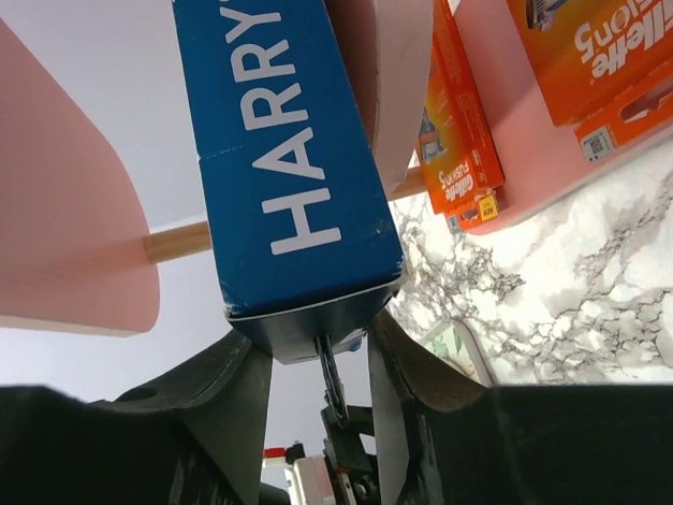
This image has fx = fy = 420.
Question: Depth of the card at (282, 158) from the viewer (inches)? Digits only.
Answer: 3.3

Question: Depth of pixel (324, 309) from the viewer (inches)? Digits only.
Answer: 3.2

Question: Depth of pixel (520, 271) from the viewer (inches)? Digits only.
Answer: 16.3

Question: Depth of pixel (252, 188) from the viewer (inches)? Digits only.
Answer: 3.2

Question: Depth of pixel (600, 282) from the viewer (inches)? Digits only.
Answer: 12.3

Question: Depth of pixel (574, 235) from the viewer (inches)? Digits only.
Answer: 12.9

